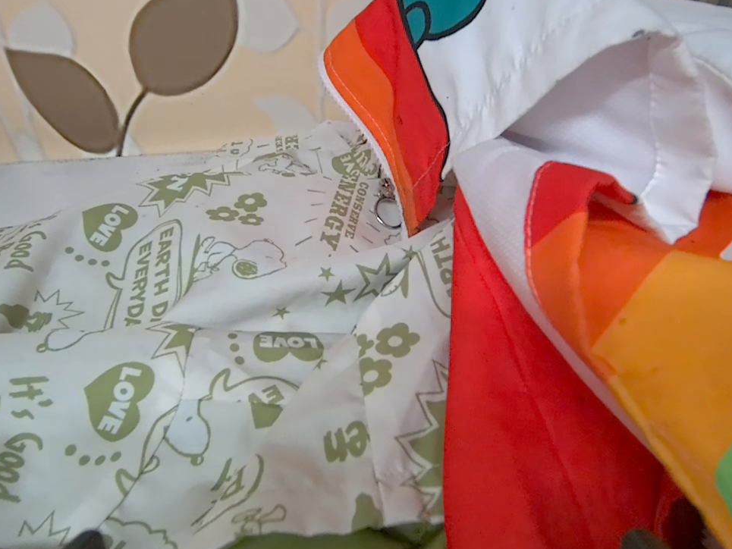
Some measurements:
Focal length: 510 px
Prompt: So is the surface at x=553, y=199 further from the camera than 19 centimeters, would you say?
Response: nope

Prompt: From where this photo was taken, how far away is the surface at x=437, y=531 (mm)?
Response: Looks like 148 millimeters.

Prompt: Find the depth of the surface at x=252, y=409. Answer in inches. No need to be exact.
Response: Roughly 8 inches.

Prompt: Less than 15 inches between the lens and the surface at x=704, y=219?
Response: yep

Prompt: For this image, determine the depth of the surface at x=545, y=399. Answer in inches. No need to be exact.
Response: I'd say 6 inches.

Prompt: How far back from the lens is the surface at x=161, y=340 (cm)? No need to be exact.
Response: Its depth is about 21 centimeters.

